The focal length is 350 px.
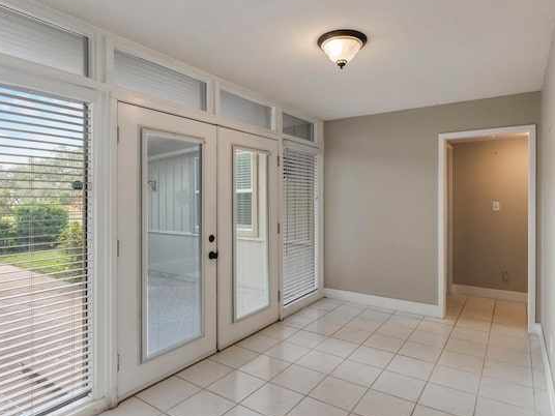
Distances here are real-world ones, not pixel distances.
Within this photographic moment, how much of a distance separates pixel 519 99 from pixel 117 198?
12.7 feet

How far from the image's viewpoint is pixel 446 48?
244 cm

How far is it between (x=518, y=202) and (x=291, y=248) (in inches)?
121

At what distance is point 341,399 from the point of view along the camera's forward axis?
2.38 meters

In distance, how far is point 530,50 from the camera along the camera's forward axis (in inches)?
96.1

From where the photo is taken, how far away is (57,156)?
81.7 inches

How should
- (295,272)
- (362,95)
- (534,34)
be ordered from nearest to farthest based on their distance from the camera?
(534,34)
(362,95)
(295,272)

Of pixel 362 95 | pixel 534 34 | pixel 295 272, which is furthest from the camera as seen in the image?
pixel 295 272

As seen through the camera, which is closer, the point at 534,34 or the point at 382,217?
the point at 534,34

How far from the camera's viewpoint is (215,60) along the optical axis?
274cm

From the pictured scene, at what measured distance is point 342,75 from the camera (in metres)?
3.03

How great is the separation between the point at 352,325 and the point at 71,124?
3.18 meters

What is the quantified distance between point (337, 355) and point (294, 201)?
1830 mm

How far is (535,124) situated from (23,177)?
4.33 meters

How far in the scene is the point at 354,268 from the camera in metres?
4.54

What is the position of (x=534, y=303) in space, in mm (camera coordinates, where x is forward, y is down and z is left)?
(3441, 981, -2637)

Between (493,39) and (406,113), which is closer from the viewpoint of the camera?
(493,39)

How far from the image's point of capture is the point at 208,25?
2206 millimetres

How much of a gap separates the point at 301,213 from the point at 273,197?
2.38 ft

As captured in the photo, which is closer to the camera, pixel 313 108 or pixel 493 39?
pixel 493 39

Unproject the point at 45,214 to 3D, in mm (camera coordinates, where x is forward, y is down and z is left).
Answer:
(2040, 38, 1329)

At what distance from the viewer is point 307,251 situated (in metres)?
4.53

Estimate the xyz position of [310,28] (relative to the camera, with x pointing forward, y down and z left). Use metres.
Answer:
(2.20, -1.15, -0.21)
